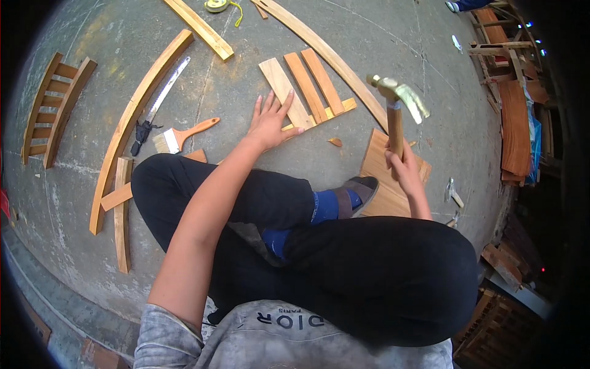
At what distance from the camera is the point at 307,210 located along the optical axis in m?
0.431

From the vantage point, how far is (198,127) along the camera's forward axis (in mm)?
421

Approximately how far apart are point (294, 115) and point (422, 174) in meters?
0.578

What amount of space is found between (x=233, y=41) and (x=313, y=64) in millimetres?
240

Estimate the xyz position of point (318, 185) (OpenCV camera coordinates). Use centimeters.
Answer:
(8.0, 0.1, 55.1)

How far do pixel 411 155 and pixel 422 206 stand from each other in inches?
4.60

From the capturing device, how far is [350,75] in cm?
50.0

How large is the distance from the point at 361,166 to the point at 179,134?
1.755 ft

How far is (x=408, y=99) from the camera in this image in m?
0.219

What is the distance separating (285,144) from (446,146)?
33.31 inches

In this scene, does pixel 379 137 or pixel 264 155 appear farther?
pixel 379 137

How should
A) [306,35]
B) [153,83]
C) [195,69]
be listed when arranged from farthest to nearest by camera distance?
[306,35], [195,69], [153,83]

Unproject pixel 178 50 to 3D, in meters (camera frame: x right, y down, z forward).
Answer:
(-0.299, -0.359, 0.338)

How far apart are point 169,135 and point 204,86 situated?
0.158 meters

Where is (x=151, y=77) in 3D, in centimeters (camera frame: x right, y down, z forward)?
(-35.7, -27.7, 32.5)

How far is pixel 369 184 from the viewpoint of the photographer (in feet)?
1.662

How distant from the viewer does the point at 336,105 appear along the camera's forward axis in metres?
0.491

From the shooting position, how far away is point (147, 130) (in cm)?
38.1

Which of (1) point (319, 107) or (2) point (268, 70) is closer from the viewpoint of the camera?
(2) point (268, 70)

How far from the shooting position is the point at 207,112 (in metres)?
0.429

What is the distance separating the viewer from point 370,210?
616 mm

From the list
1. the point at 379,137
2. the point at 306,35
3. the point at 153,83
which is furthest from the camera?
the point at 379,137

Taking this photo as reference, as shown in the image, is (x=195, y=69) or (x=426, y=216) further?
(x=195, y=69)
